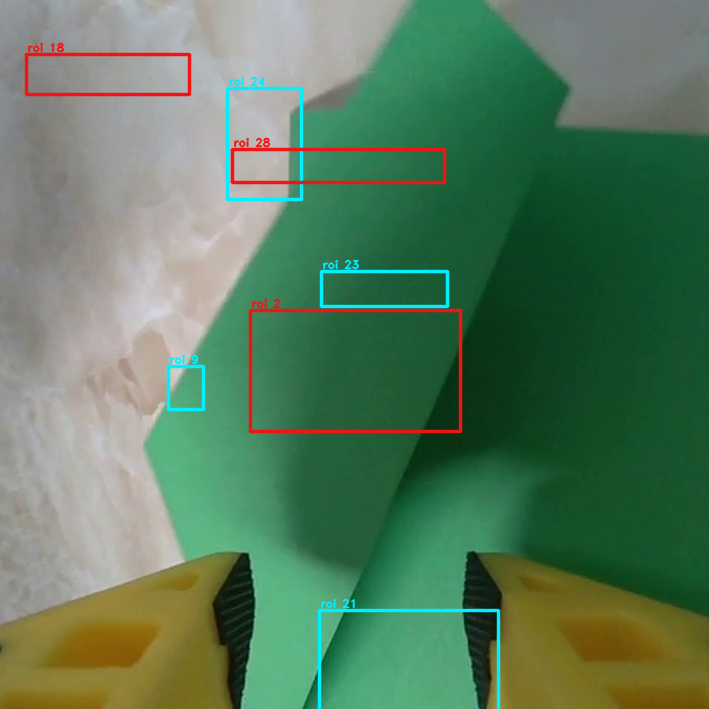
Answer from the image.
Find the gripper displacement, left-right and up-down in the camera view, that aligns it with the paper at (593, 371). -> Right 0.033 meters, up 0.036 meters
